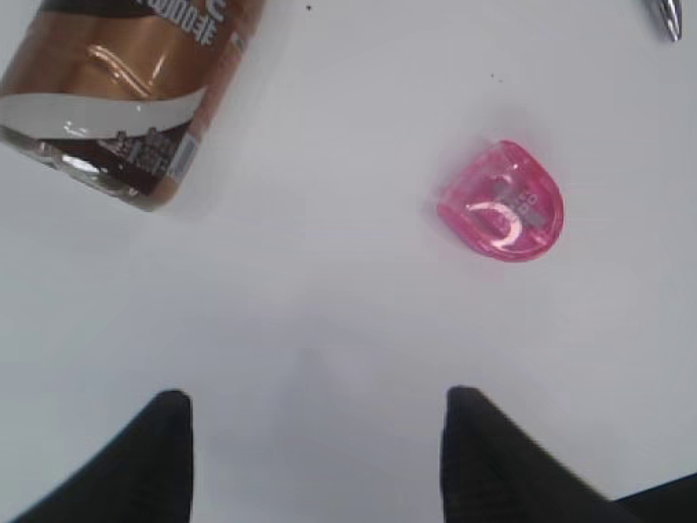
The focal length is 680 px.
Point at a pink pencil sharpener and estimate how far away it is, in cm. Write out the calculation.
Location: (500, 203)
Edges: (464, 166), (547, 249)
Span in pixels = sqrt((547 - 464)^2 + (249 - 166)^2) = 117 px
Real span ≈ 4.2 cm
Depth = focal length * real span / span in pixels = 680 * 4.2 / 117 = 24.4 cm
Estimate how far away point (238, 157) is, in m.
0.25
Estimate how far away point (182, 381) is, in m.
0.25
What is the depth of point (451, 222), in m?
0.25
